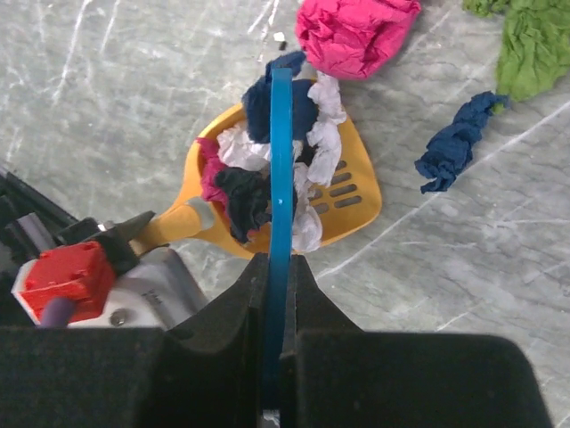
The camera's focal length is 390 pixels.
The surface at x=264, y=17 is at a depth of 24.4 cm.
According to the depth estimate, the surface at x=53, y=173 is 41.0 cm from the camera.
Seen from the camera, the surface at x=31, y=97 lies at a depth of 38.2 cm.
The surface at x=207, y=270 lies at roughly 35.5 cm from the camera.
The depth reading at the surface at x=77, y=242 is 17.3 cm.
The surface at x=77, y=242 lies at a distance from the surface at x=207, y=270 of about 18.7 cm.
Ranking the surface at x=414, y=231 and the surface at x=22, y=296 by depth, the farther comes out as the surface at x=414, y=231.
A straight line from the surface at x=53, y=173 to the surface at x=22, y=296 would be 35.2 cm long.
